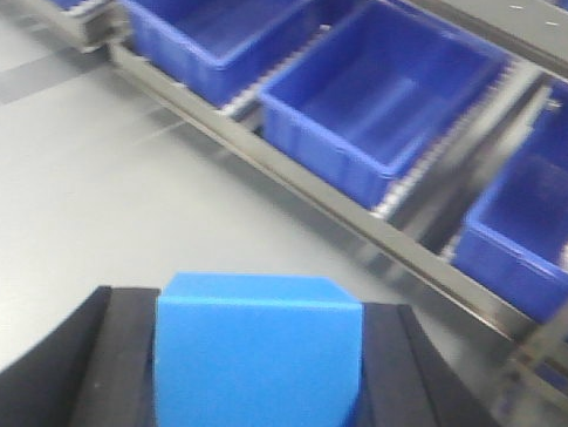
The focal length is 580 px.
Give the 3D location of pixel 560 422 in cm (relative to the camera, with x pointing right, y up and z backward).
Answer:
(59.7, -45.4, -130.9)

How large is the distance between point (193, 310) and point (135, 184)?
57.07 inches

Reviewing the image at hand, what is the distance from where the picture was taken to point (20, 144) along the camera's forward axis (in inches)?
58.71

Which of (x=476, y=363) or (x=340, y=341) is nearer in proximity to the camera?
(x=340, y=341)

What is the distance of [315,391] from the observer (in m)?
0.102

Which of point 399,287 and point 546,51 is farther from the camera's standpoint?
point 399,287

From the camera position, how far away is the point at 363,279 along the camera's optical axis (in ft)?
4.972

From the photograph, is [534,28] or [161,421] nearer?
[161,421]

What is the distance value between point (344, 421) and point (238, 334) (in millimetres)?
25

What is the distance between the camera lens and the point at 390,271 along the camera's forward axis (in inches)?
60.04

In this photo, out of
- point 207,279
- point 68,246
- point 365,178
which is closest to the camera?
point 207,279

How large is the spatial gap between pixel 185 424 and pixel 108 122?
1605 mm

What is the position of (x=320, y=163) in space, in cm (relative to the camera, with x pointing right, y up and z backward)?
(6.5, 8.9, -103.5)

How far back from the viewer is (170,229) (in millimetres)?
1418

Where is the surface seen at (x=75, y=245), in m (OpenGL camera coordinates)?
(-0.496, -0.077, -1.350)

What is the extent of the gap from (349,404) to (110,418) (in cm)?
4.2

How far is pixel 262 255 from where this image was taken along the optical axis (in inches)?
57.15

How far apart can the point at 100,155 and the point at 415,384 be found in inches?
60.89

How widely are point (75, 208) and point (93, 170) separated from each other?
13.6 cm

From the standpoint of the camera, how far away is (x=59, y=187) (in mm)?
1443

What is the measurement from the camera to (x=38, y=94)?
5.394 feet

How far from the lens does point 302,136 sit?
1027mm

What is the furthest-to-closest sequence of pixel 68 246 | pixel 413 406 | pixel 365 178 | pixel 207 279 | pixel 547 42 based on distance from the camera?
pixel 68 246, pixel 365 178, pixel 547 42, pixel 207 279, pixel 413 406
